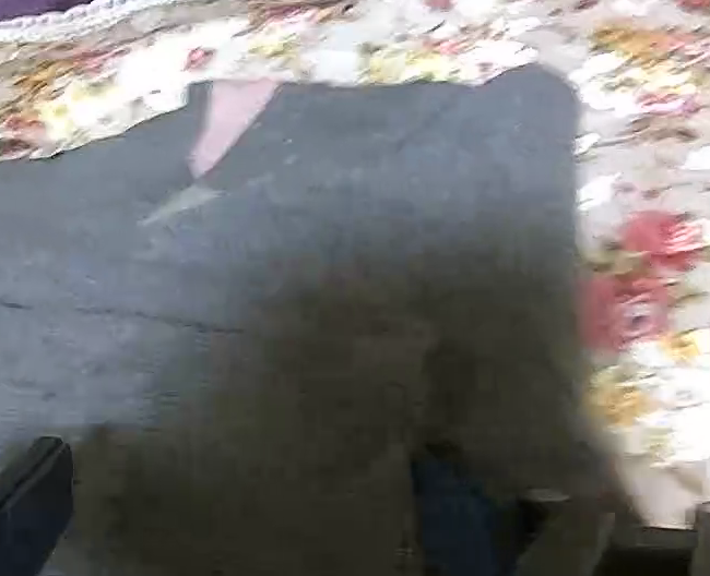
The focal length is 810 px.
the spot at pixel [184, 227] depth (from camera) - 22.8cm
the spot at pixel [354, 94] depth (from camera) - 26.9cm
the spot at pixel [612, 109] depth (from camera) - 25.6cm
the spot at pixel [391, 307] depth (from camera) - 19.0cm
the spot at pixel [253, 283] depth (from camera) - 20.4cm
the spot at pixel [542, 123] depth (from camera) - 22.2cm
